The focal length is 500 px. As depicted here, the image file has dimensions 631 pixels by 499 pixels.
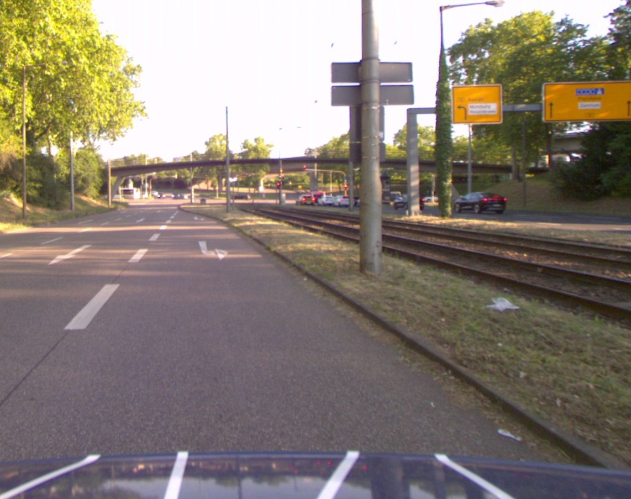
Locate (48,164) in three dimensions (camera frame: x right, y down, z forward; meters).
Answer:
(-23.54, -7.26, 39.64)

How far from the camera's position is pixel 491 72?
195 ft

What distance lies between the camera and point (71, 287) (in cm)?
859

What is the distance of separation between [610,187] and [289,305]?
1681 inches

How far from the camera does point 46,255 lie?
44.7ft

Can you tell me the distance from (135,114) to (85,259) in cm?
5487

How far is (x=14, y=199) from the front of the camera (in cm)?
3529

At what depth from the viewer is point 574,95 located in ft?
96.3

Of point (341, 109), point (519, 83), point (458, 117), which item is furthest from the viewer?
point (519, 83)

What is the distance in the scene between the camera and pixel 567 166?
159 ft

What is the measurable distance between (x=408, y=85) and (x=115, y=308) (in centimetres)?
600

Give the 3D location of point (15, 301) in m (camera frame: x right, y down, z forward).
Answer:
(-4.92, 0.90, 7.41)

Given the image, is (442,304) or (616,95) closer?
(442,304)

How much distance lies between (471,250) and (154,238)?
1066cm

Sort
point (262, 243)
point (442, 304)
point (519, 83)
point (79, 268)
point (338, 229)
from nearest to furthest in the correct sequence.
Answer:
point (442, 304) < point (79, 268) < point (262, 243) < point (338, 229) < point (519, 83)

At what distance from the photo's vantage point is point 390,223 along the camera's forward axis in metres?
26.9

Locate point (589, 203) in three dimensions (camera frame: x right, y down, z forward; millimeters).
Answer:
(19945, -3861, 45683)

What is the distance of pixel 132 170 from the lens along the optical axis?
72.9m

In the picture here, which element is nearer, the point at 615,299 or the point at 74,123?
the point at 615,299

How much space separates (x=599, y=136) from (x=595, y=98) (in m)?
17.8

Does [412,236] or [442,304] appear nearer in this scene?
[442,304]

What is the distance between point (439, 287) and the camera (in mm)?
8717

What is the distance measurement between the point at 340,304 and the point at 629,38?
1864 inches
